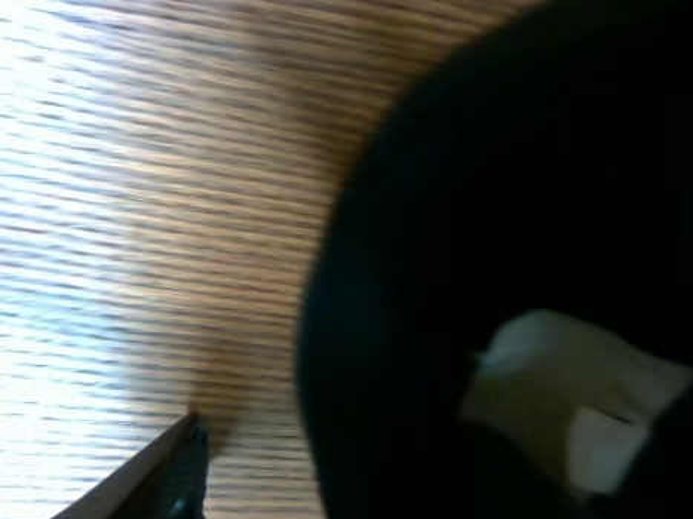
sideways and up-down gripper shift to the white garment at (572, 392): 49mm to the right, then 7mm up.
